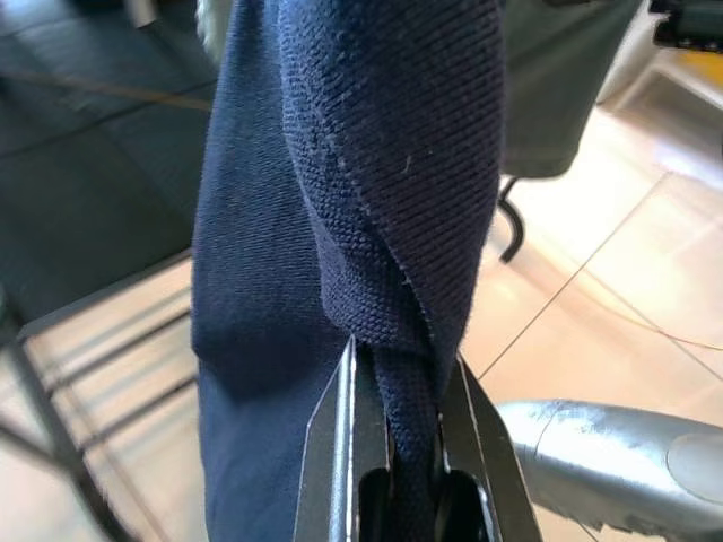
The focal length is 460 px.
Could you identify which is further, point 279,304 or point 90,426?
point 90,426

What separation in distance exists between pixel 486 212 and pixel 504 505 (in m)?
0.04

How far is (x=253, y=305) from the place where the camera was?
0.435 feet

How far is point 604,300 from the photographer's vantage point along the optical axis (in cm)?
122.2

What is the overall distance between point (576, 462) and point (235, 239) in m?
0.33

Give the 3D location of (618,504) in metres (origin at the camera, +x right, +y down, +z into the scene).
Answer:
(0.178, 0.166, 0.319)

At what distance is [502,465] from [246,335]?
9.2cm

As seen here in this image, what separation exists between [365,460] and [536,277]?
1.25 meters

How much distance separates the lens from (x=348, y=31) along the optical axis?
2.38 inches

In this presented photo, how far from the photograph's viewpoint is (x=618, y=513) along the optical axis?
1.057 ft

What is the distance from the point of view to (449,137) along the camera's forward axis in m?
0.06

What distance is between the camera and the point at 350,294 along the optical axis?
72 millimetres

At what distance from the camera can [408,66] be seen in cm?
6.0

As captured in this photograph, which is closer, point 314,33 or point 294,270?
point 314,33

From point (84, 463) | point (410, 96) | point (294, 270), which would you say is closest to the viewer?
point (410, 96)

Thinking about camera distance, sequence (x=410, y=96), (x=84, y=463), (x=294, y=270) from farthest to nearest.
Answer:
(x=84, y=463) → (x=294, y=270) → (x=410, y=96)

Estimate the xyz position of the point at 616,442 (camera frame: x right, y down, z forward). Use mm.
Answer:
(184, 128, 333)

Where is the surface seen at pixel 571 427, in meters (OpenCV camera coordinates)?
(0.163, 0.127, 0.362)

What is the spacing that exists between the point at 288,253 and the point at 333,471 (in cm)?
6.6

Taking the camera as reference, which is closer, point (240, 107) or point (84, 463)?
point (240, 107)

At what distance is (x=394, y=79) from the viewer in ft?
0.20

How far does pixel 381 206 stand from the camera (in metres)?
0.06
